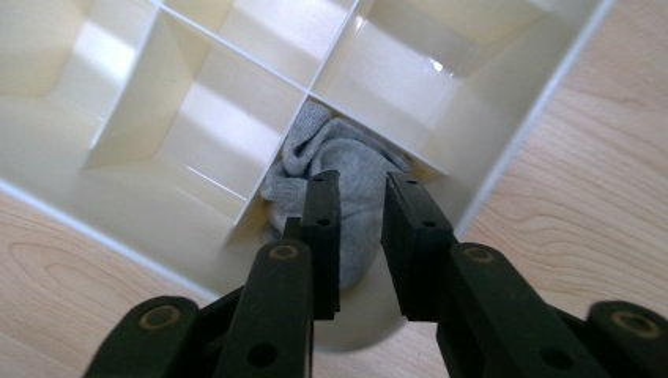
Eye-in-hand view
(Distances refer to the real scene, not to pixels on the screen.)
How far is it from point (235, 77) over to point (189, 123)? Tell me briefly.

Best guess: 0.032 m.

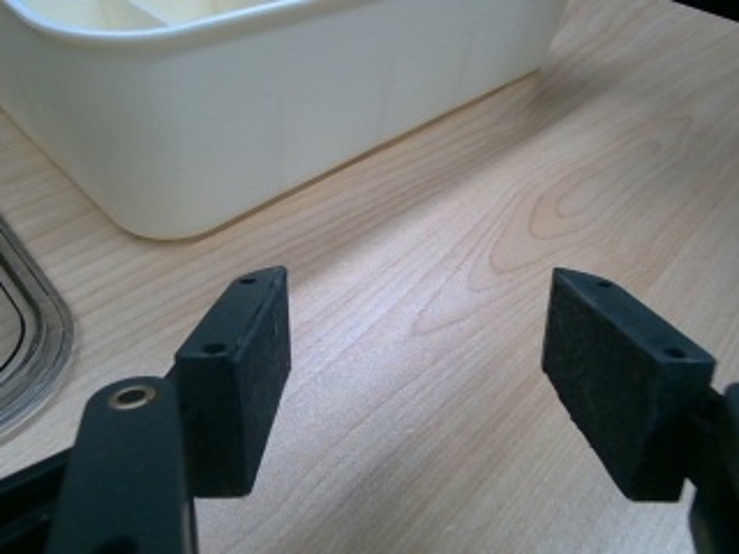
How far is it from point (710, 442) over to the desk at (573, 208)? Tell me briefly.

Best guess: 0.173 m.

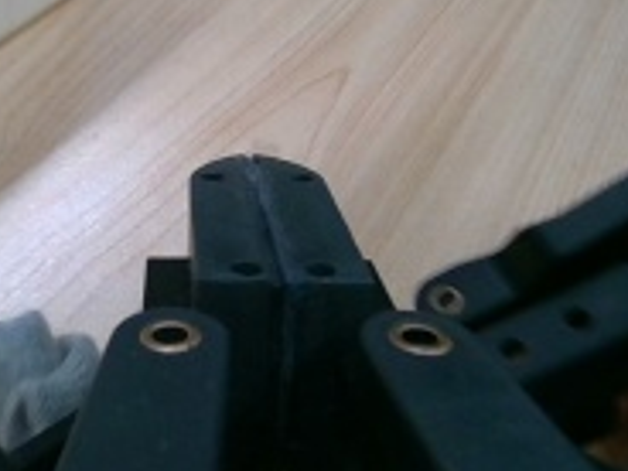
How far is it from point (240, 172) over to point (49, 124)? Tell me briefly.

Best guess: 0.115 m.

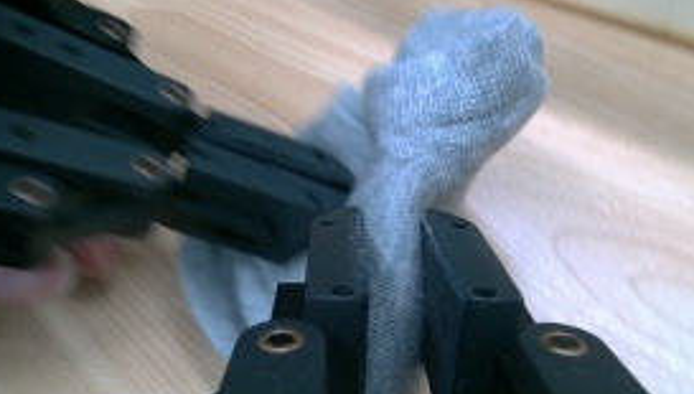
How far is it from point (230, 153) over to the sock at (441, 97)? Tell me briefly.

Best guess: 0.044 m.

